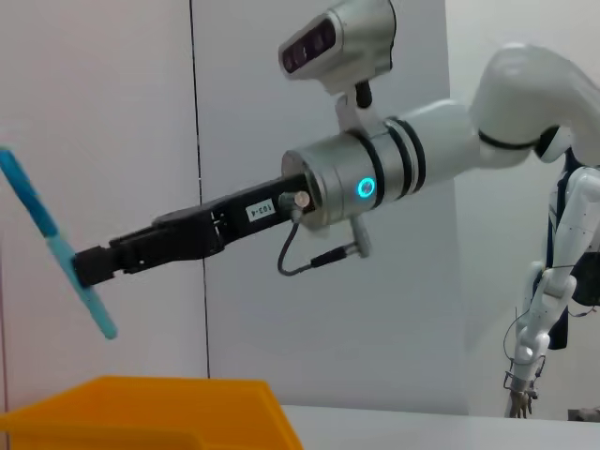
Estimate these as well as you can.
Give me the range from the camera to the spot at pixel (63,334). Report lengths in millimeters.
About 624 mm from the camera.
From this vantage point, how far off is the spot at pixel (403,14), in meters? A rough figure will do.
Looks like 0.83 m.
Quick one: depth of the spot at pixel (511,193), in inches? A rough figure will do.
Depth: 86 in.
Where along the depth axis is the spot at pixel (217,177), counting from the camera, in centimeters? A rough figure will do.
Roughly 92 cm from the viewpoint.
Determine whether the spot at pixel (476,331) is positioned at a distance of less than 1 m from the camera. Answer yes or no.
No.
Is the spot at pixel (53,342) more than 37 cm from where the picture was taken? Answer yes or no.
Yes.
